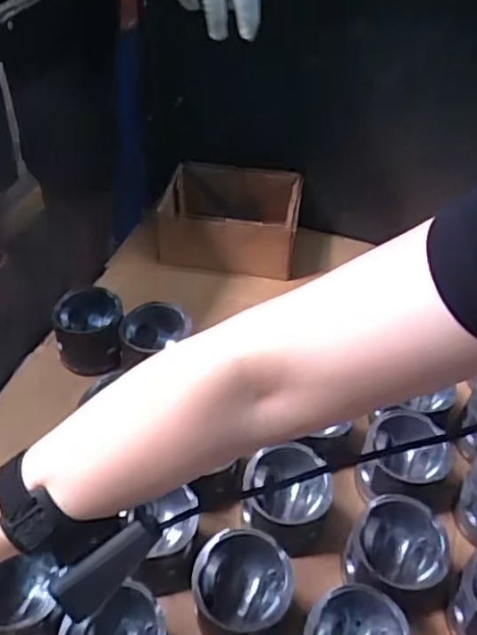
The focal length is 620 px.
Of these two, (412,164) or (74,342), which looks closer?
(74,342)

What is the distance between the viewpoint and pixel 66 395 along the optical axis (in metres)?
0.778

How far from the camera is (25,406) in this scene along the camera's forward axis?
0.748m

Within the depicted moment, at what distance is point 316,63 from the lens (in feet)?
2.965

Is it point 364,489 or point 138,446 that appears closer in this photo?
point 138,446

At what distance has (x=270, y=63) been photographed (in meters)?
0.914

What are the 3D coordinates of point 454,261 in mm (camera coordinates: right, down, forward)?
(92, -24, 268)

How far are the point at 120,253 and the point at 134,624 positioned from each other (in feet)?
1.617

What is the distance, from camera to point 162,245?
87.5cm

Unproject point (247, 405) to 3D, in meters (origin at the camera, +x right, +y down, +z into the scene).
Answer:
(0.005, 0.047, 0.336)

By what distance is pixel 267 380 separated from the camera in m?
0.325

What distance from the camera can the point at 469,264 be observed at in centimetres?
26.3

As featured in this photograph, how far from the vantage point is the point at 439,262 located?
27.2cm

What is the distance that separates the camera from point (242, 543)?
559 millimetres

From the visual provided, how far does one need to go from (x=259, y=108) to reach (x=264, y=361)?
770mm

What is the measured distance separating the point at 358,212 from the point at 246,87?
256mm

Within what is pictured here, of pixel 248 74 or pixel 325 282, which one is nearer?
pixel 325 282

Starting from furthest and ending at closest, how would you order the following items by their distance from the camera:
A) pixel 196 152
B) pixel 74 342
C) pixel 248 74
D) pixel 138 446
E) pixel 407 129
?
pixel 196 152, pixel 248 74, pixel 407 129, pixel 74 342, pixel 138 446

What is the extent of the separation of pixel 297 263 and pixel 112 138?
35.7cm

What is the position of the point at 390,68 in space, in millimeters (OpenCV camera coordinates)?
(190, -311, 773)

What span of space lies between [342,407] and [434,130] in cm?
58.0

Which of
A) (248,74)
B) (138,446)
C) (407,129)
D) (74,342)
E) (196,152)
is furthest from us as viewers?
(196,152)

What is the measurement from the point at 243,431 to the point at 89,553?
0.121 metres
